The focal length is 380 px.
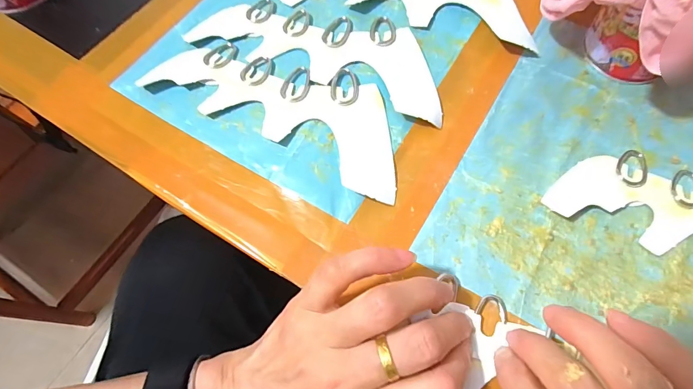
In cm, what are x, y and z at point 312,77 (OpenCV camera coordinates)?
(-2.6, -9.0, 29.2)

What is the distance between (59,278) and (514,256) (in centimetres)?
110.0

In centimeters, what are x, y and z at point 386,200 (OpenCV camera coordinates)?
(2.7, 0.4, 24.7)

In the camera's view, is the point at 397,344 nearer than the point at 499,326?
Yes

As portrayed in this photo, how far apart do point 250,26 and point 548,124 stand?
251 millimetres

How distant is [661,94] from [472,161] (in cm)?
15.2

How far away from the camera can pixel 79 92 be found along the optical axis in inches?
12.07

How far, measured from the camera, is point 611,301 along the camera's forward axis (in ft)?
0.69

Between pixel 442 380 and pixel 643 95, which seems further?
pixel 643 95

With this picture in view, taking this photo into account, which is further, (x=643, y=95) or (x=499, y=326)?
(x=643, y=95)

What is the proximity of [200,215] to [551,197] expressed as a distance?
232mm

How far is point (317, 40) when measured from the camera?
1.013ft

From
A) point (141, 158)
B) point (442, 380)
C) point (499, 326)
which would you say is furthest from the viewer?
point (141, 158)

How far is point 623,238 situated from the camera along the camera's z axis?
22.5cm

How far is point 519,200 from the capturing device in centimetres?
24.0

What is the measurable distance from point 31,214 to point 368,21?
1.14 m

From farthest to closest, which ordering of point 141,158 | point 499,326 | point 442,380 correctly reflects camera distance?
point 141,158 → point 499,326 → point 442,380

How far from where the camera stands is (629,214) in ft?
0.75

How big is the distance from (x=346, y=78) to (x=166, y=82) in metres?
0.14

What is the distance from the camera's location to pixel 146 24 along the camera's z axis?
33.5 cm

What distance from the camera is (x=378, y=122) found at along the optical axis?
27.2cm

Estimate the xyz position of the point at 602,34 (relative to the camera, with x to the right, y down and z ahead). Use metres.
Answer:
(0.183, -0.114, 0.256)

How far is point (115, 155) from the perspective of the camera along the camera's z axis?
0.933 feet
